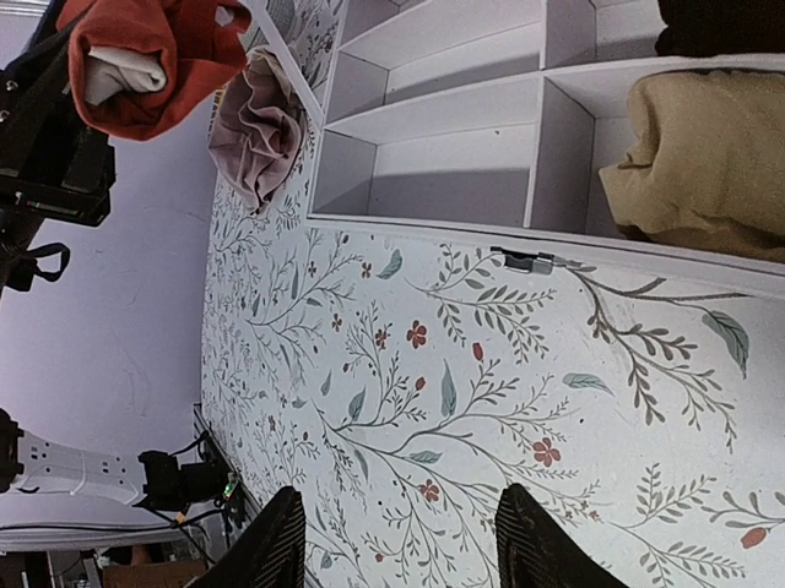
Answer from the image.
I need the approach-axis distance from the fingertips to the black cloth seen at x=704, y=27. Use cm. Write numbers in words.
three centimetres

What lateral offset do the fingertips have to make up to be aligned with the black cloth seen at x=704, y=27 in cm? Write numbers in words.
eight centimetres right

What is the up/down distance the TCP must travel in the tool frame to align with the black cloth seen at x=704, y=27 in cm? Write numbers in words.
twelve centimetres up

